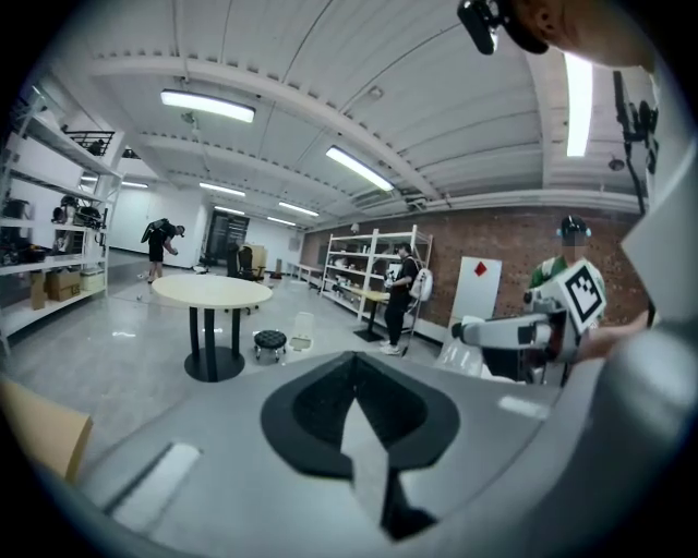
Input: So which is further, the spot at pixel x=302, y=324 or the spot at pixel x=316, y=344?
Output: spot at pixel x=316, y=344
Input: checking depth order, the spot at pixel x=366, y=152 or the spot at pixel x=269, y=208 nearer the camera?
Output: spot at pixel x=366, y=152
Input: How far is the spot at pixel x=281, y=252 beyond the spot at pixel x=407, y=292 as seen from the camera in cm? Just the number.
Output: 346
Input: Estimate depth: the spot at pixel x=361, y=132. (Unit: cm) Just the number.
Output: 163
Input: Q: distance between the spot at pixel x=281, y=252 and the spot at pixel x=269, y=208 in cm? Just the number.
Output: 153
